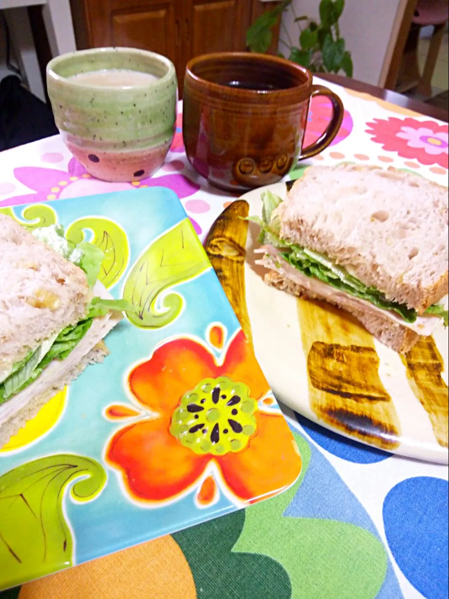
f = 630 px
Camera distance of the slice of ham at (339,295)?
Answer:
15.1 in.
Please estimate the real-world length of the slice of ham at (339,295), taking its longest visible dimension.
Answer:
4.7 in.
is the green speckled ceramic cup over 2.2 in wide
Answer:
Yes.
